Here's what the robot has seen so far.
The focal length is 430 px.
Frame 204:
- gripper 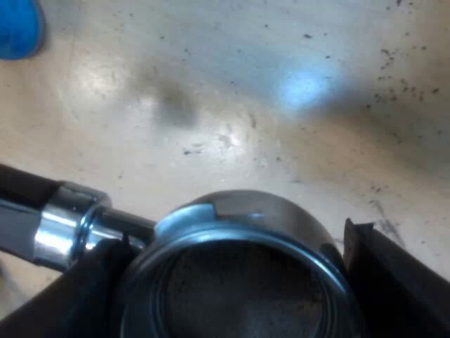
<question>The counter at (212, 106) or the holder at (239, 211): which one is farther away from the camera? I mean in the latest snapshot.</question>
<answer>the counter</answer>
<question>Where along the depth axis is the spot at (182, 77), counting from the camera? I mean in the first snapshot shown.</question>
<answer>27.3 cm</answer>
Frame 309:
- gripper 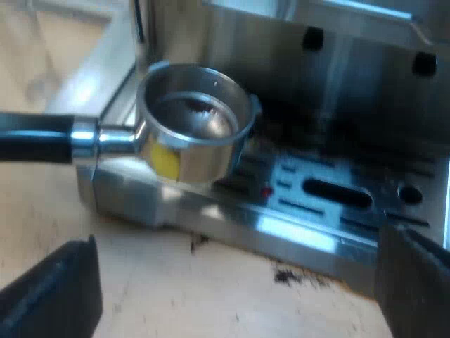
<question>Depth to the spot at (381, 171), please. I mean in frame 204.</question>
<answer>25.2 cm</answer>
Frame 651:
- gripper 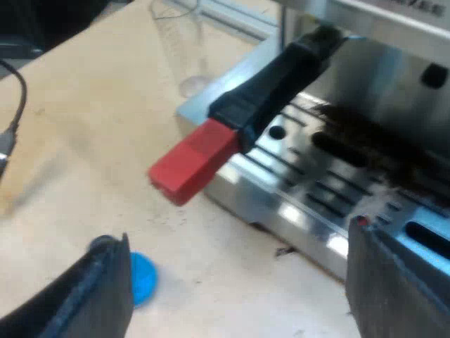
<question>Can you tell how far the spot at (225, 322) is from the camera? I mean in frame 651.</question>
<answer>35.9 cm</answer>
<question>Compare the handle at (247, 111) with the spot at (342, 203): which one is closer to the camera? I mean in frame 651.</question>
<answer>the handle at (247, 111)</answer>
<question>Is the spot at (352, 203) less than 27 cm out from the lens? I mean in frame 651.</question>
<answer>no</answer>
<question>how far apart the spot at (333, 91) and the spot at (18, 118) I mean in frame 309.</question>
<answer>25.3 cm</answer>
